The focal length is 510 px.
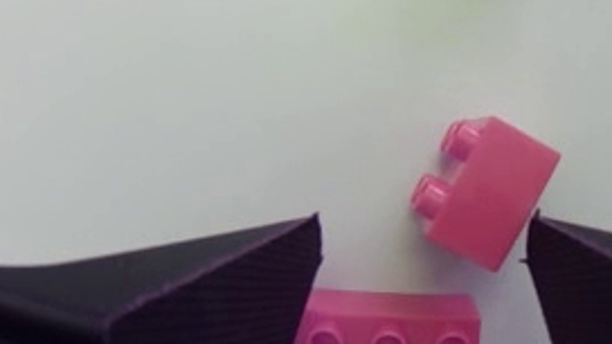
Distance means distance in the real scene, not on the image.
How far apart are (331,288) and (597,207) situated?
8.1 cm

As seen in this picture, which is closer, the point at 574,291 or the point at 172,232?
the point at 574,291

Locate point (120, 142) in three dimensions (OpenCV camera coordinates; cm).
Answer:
(-5.9, -0.7, 15.4)

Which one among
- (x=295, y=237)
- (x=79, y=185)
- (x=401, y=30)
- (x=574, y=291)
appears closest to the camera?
(x=574, y=291)

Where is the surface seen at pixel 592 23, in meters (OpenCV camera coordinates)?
(0.083, -0.042, 0.128)

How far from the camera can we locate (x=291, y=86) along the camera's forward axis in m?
0.14

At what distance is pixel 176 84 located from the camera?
14.9cm

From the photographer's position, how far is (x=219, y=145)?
148 mm

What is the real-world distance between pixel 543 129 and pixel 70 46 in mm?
151

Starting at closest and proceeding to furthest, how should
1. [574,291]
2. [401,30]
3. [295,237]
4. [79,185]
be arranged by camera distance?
[574,291] < [295,237] < [401,30] < [79,185]

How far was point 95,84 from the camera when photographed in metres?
0.15

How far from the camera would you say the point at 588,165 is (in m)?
0.13

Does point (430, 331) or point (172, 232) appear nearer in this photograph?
point (430, 331)

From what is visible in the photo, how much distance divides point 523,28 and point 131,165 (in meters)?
0.12

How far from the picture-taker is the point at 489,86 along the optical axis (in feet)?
0.44

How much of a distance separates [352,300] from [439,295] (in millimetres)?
25

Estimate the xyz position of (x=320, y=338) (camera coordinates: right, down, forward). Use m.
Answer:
(0.002, 0.043, 0.128)

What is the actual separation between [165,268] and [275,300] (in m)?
0.03

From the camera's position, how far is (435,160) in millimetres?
139

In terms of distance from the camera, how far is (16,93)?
0.16 metres

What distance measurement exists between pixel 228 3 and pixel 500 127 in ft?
0.28

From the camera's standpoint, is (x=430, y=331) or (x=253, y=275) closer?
(x=253, y=275)

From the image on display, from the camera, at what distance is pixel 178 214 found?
0.15m
